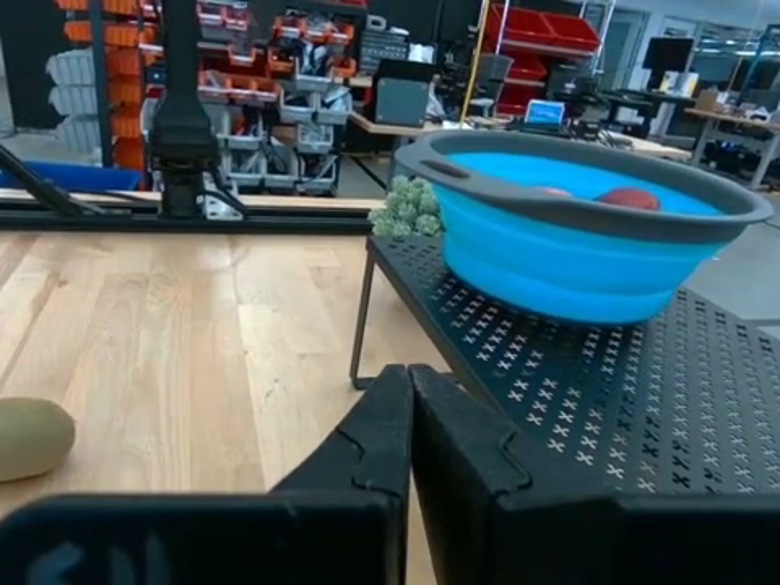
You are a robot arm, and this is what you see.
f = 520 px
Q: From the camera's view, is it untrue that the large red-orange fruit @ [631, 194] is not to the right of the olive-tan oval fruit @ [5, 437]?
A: yes
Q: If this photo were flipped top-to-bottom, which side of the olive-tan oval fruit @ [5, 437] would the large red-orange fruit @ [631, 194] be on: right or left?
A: right
